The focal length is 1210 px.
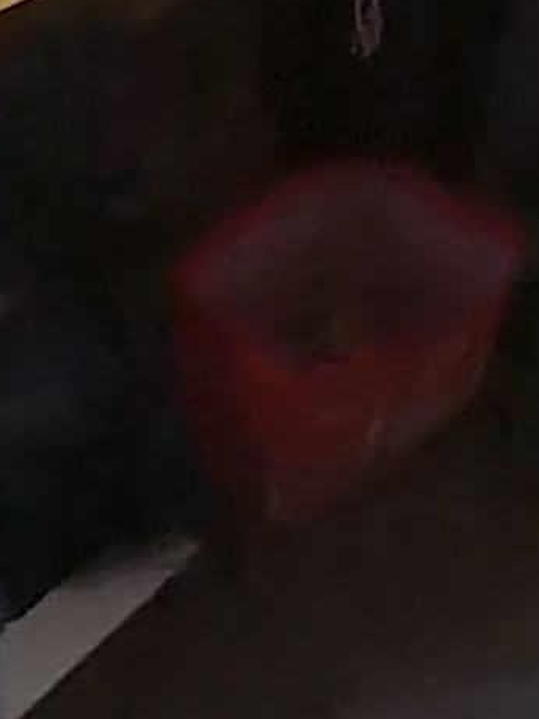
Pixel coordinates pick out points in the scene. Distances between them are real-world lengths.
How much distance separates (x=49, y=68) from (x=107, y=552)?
0.42 meters

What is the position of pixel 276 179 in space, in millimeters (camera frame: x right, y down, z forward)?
(6, -167, 1114)

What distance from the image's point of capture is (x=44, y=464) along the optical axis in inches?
40.19

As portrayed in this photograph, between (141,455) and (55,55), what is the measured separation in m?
0.36

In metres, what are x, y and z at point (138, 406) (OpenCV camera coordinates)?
(-0.115, 0.041, 1.063)

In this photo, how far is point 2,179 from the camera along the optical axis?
1021mm

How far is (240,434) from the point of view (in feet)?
3.55

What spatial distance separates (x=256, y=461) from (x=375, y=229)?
244mm

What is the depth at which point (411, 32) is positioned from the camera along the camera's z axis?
1.15 metres

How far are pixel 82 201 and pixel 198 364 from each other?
0.587 feet

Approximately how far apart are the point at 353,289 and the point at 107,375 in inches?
9.47

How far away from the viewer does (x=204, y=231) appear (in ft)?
3.60

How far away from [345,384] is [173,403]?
0.16 metres

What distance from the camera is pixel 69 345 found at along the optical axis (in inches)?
41.38

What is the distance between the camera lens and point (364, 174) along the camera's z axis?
1135 millimetres

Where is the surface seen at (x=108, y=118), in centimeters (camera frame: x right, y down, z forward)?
(-14.4, -21.7, 106.5)

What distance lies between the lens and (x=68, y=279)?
105.2 cm

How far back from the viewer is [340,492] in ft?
3.56
